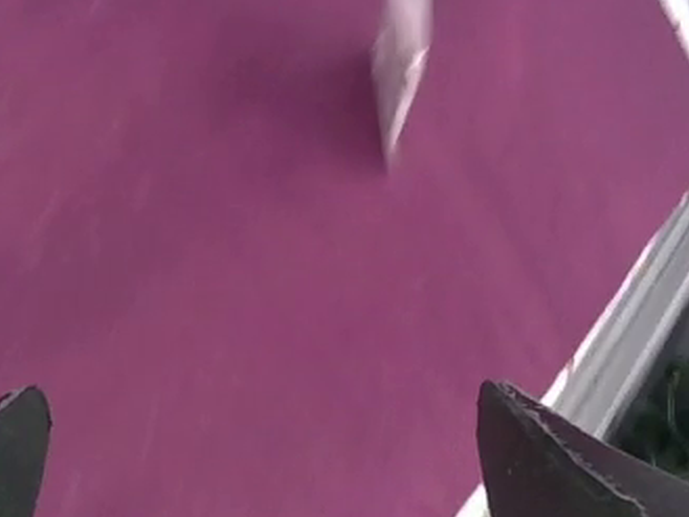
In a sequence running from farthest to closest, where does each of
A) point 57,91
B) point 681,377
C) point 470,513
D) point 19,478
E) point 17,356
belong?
1. point 681,377
2. point 470,513
3. point 57,91
4. point 17,356
5. point 19,478

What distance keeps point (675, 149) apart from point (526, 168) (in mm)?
167

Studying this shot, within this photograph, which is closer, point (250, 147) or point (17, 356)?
point (17, 356)

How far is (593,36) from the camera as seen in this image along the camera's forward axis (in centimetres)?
52.2

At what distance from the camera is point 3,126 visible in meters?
0.275

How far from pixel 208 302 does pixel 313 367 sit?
56 mm

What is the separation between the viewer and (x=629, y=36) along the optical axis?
0.551 m

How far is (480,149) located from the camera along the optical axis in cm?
43.5

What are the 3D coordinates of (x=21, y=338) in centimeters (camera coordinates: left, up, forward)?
(10.9, -2.7, 26.9)

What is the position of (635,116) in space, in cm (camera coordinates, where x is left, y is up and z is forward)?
(-18.9, 9.2, 53.9)

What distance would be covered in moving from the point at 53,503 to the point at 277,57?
0.204 meters

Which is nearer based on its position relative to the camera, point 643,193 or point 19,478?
point 19,478

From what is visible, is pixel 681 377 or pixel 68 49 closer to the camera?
pixel 68 49

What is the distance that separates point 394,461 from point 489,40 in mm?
236

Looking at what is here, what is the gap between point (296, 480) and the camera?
331 mm

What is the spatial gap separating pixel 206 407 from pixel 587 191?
0.934 ft

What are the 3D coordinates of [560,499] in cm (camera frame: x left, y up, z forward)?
(-2.8, -3.1, 10.6)

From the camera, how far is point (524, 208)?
45.1 centimetres

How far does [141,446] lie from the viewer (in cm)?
29.1

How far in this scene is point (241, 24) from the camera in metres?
0.347

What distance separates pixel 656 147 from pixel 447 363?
0.253 meters

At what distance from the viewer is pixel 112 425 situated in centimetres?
28.5

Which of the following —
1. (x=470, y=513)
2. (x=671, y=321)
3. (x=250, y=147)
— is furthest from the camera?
(x=671, y=321)
